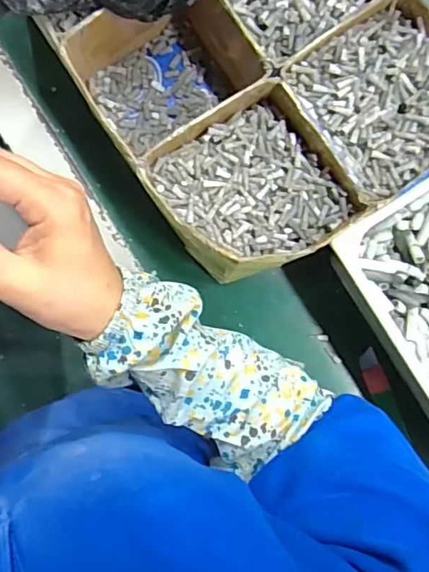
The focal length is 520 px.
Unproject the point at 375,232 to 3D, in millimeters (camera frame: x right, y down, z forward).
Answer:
(138, -47, 460)

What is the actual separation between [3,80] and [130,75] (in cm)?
13.1

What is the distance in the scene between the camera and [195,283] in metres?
0.538

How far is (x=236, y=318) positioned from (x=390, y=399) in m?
0.173

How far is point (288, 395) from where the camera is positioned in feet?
1.119

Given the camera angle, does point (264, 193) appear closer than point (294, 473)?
No

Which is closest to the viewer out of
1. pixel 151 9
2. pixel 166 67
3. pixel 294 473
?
pixel 294 473

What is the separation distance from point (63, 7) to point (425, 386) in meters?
0.425

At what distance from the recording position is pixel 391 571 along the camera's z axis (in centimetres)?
23.3

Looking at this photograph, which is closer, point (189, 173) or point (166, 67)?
point (189, 173)

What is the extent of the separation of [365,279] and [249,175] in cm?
13.1

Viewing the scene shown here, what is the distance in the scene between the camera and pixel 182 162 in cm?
43.9

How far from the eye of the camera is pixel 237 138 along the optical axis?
0.451 meters

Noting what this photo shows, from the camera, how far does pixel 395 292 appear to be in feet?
1.516

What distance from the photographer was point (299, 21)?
16.53 inches

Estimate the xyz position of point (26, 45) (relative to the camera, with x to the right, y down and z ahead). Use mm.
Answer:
(-198, -252, 520)

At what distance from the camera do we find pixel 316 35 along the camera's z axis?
0.427 m

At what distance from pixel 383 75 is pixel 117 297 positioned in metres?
0.309

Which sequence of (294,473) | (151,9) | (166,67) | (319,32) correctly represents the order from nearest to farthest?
1. (294,473)
2. (151,9)
3. (319,32)
4. (166,67)

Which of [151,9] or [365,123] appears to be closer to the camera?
[151,9]

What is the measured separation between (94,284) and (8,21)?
0.398 meters

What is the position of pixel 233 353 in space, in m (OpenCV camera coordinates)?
(0.011, 0.042, 0.332)

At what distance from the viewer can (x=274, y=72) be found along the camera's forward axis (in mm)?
422
